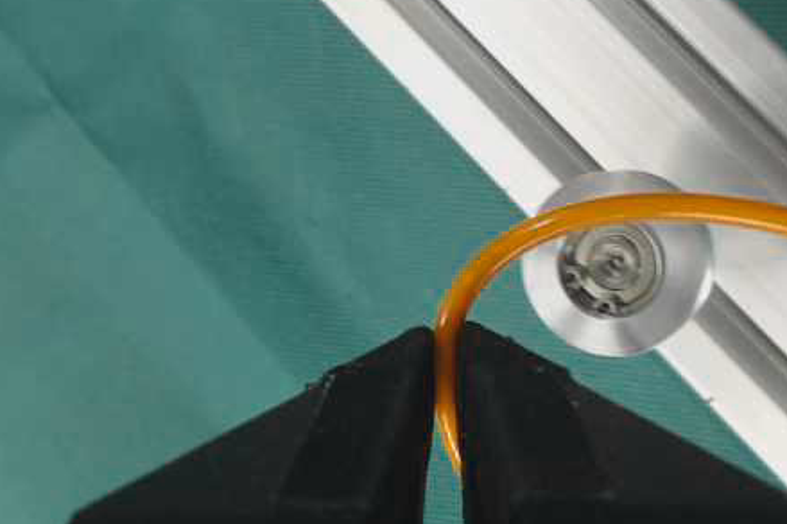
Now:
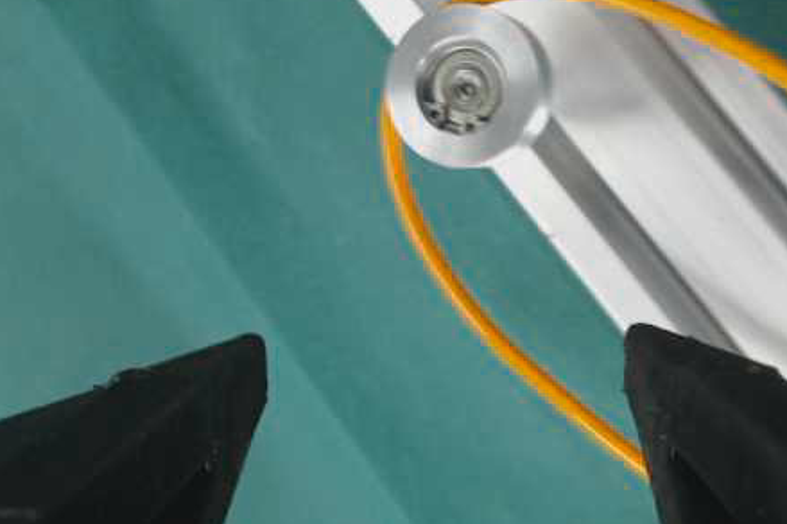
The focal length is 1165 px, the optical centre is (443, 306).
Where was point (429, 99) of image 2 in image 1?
[573, 281]
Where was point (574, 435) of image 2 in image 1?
out of view
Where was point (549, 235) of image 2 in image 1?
[708, 400]
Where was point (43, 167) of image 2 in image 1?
[122, 335]
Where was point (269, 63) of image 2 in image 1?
[362, 211]
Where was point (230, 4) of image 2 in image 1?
[313, 149]
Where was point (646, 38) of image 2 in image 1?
out of view
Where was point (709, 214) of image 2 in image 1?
out of view
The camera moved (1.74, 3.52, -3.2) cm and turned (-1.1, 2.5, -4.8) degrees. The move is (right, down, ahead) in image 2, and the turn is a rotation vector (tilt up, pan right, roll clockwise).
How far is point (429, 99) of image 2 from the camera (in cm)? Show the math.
Match in image 1: (573, 281)
Lens distortion: small
With the camera's turn undone = (573, 281) rotated by (1.1, -2.5, 4.8) degrees = (524, 268)
Shift in y = 268 - 99 = 169 px
Pixels from centre = 268 - 306 = -38 px
Depth = (focal length * move down - pixels from centre * move ahead) / shift = (1165 * 3.52 - (-38) * (-3.2)) / 169 = (4100.8 - 121.6) / 169 = 3979.2 / 169 = 23.5 cm
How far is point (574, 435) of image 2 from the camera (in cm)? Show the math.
Match in image 1: out of view, so can't triangulate
Depth ~ 30.5 cm
